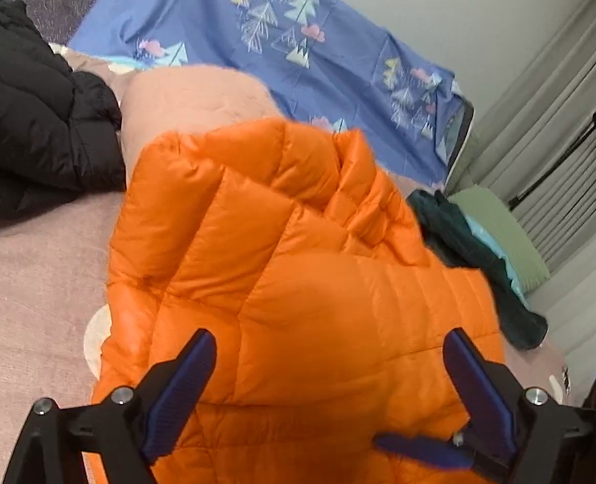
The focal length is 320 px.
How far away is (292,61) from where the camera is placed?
889mm

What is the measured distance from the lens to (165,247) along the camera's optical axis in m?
0.18

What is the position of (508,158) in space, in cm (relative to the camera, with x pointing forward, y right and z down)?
(126.1, 102.3, -41.9)

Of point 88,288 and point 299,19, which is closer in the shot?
point 88,288

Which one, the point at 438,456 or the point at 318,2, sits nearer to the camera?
the point at 438,456

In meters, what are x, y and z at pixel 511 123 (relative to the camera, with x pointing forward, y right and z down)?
(1.272, 1.078, -0.619)

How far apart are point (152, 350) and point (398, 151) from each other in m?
1.13

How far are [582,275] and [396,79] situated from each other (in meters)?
1.06

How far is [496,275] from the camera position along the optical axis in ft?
1.78

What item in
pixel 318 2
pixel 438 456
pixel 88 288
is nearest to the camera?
pixel 438 456

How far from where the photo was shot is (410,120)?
1.09 meters

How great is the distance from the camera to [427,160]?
1.16m

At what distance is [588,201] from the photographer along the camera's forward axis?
865 mm

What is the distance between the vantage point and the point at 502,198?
49.77 inches

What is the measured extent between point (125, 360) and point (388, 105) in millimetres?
1133

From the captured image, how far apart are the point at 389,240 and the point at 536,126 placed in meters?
1.45

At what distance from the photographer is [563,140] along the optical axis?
3.313ft

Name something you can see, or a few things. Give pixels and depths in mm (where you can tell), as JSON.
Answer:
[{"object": "black puffer jacket", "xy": [3, 114]}, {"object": "orange puffer jacket", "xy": [287, 278]}, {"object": "blue patterned sheet", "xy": [275, 22], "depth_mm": 821}, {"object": "pink bed cover", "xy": [9, 278]}, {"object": "green pillow", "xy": [506, 226], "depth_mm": 1068}]
